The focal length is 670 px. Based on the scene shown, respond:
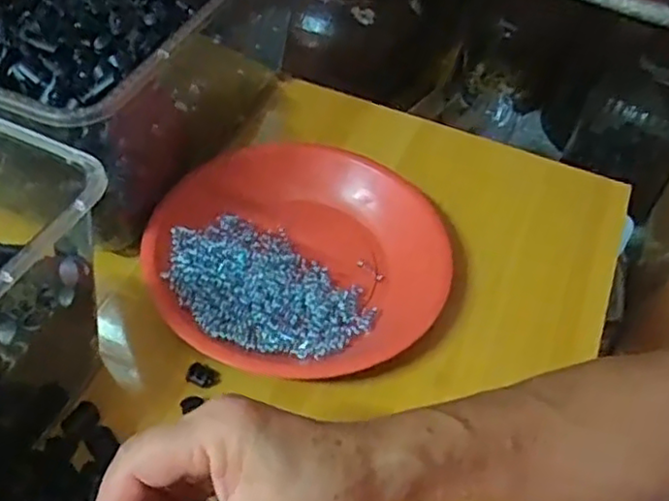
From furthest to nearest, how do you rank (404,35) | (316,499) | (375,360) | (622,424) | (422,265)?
(404,35)
(422,265)
(375,360)
(622,424)
(316,499)

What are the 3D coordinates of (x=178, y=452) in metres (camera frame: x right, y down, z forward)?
(-0.060, 0.077, 0.253)

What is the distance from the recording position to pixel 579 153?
1220mm

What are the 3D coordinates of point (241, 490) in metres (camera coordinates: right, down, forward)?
(-0.035, 0.091, 0.251)

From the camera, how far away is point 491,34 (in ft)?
4.068

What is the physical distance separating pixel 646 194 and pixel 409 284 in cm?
92.9

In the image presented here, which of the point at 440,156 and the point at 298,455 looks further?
the point at 440,156

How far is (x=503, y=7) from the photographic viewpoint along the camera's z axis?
1.152 metres

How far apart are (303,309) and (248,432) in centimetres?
16.7

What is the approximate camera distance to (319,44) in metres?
1.114

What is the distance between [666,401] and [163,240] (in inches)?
11.86

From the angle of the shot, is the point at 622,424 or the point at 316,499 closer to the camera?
the point at 316,499

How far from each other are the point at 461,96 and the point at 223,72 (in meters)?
0.878

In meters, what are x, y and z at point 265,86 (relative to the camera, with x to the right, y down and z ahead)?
(-0.060, -0.141, 0.578)

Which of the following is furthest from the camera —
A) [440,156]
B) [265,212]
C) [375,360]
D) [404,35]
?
[404,35]

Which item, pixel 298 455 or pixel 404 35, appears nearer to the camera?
pixel 298 455

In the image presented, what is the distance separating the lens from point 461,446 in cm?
29.8

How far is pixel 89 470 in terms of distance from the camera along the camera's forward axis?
346 mm

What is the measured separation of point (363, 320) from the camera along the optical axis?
42.3 centimetres

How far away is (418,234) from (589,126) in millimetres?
822

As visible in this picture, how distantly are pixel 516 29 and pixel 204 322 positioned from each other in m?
0.998

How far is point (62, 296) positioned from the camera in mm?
325

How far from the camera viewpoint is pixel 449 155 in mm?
582
